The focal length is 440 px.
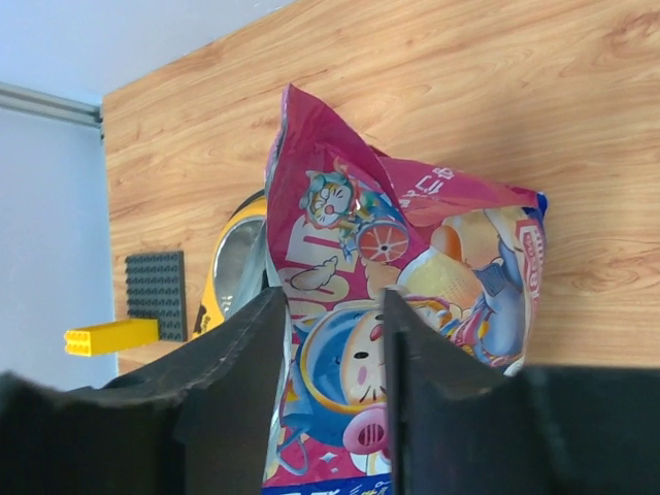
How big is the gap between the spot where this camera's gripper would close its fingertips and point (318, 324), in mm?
39

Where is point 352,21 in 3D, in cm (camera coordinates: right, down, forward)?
(2.4, -24.5, 47.4)

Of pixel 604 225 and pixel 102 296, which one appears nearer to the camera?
pixel 604 225

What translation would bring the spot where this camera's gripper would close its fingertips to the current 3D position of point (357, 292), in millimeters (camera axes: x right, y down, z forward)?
(12, 2, 37)

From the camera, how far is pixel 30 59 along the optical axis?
0.61 metres

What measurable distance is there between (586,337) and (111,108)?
75.1cm

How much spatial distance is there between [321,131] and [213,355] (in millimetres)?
101

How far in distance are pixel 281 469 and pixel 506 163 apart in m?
0.31

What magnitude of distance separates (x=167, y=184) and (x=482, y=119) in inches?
17.99

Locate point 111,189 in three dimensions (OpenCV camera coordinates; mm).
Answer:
(-360, -96, 740)

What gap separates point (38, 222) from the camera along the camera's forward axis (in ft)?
2.38

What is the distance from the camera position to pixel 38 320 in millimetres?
715

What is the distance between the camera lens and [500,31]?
0.39m

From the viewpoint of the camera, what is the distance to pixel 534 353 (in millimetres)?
374

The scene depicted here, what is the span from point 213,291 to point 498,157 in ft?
1.14

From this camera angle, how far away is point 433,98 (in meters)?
0.42

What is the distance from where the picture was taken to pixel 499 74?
388mm

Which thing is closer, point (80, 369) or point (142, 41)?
point (142, 41)

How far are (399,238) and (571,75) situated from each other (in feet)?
0.91

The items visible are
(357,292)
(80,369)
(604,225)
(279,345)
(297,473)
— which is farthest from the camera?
(80,369)

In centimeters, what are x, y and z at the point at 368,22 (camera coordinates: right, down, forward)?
(4.1, -23.8, 46.3)

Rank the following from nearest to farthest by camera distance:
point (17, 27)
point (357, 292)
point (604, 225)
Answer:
point (357, 292) < point (604, 225) < point (17, 27)

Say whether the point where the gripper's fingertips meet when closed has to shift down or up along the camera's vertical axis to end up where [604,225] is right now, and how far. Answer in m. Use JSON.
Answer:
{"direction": "up", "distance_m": 0.035}

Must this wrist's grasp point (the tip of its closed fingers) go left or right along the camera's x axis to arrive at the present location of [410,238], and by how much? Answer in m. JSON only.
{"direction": "right", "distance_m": 0.035}

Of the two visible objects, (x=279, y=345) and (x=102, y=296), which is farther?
(x=102, y=296)

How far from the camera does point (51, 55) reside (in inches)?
24.00

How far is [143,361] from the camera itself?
0.70 meters
